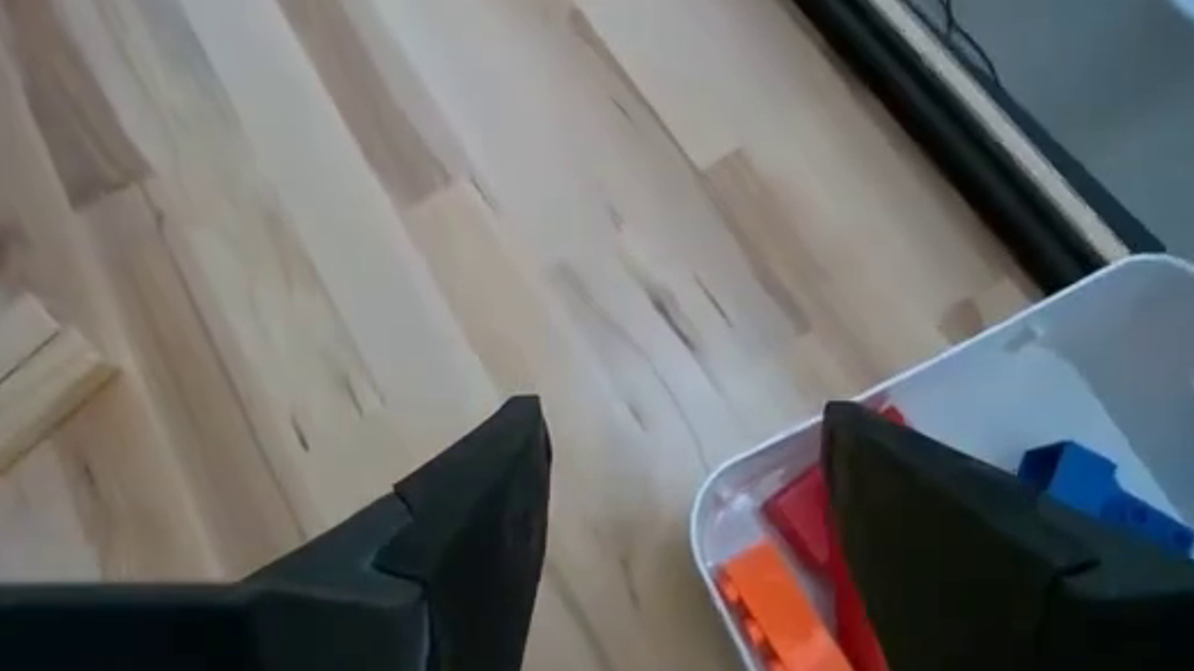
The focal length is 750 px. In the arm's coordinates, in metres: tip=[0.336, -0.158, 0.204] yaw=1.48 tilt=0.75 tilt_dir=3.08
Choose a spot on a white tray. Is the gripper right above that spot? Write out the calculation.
White tray: pixel (1023, 379)
Spot straight below the gripper: (657, 542)
Gap right in the picture: about 0.154 m
Gap up in the picture: about 0.064 m
Picture right, in the arm's axes = (cos(yaw), sin(yaw)) = (cos(1.48), sin(1.48)) = (0.091, 0.996)
Picture up, in the arm's axes = (-sin(yaw), cos(yaw)) = (-0.996, 0.091)
Move = gap right * picture right + gap up * picture up = 0.154 * (0.091, 0.996) + 0.064 * (-0.996, 0.091) = (-0.050, 0.159) m
New position = tip + move = (0.336, -0.158) + (-0.050, 0.159) = (0.286, 0.001) m
Distance to move = sqrt((-0.050)^2 + 0.159^2) = 0.167 m
Lined up (within 0.02 m)? 0.167 >= 0.02, so no
